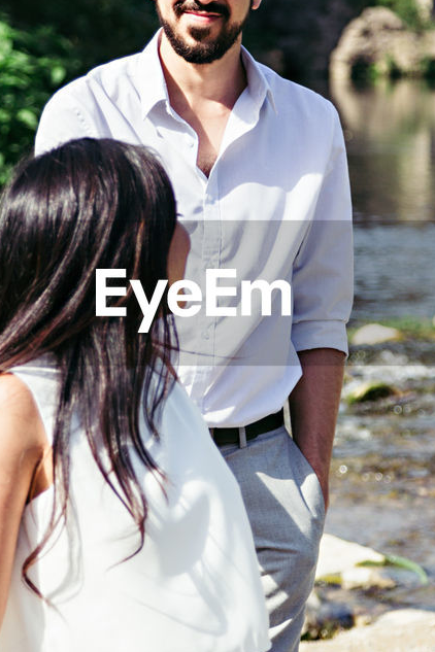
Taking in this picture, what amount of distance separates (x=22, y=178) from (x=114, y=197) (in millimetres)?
118

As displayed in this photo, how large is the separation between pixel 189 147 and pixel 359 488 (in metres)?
4.54

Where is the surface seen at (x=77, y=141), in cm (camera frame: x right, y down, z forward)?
(-16, -21, 167)

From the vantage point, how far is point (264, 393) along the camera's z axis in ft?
7.75

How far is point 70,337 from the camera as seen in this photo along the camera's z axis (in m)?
1.62

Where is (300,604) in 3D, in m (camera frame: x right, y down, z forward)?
(0.13, 0.45, 2.36)

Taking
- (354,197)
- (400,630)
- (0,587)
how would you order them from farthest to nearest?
1. (354,197)
2. (400,630)
3. (0,587)

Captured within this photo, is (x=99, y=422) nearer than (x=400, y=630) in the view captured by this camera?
Yes

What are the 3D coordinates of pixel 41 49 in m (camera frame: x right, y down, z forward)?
(-1.06, -1.67, 8.74)

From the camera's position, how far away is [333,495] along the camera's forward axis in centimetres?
670

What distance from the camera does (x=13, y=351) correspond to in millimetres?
1620

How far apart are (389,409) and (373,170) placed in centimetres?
969

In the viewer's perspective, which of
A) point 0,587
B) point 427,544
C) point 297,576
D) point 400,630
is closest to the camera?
point 0,587

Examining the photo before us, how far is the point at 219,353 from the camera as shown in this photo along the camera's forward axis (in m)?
2.36

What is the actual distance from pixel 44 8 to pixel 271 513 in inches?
414

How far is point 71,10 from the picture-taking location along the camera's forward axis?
12.7m

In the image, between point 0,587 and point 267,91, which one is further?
point 267,91

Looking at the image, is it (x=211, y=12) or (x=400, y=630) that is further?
(x=400, y=630)

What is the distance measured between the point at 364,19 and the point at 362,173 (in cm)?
1615

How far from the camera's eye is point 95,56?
42.2 feet

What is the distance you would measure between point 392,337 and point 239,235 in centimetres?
738

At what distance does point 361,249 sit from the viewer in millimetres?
12799

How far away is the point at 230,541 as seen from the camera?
167 cm
